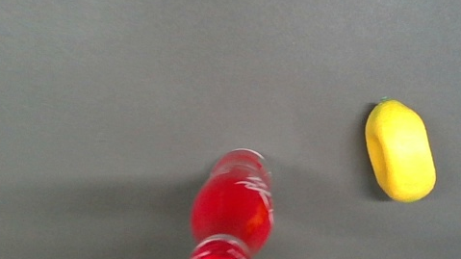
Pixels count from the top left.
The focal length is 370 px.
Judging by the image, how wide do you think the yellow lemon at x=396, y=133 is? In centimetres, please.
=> Something like 4.7 centimetres.
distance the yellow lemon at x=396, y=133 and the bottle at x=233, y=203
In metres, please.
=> My estimate is 0.152 metres.
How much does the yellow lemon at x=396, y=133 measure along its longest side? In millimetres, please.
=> Maybe 84 millimetres.
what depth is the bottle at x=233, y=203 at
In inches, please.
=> Estimated at 8.0 inches.
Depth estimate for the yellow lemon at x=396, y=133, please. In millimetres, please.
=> 284 millimetres or so.
